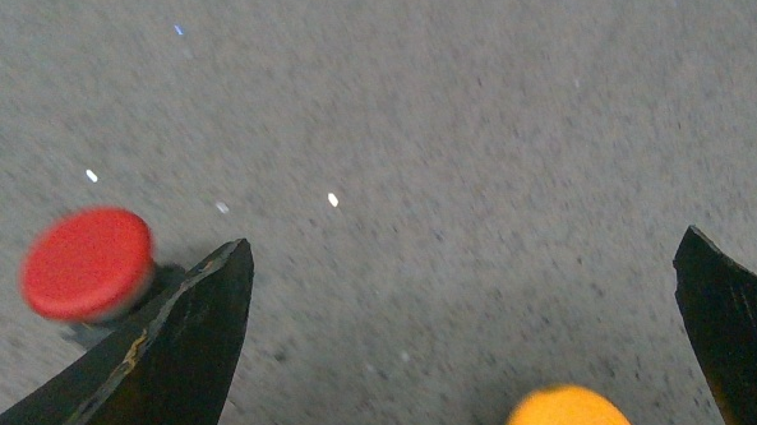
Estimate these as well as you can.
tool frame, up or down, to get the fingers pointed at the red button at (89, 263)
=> down
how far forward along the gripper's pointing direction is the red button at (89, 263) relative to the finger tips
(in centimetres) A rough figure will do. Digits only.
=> 4
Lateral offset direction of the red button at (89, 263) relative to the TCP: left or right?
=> left
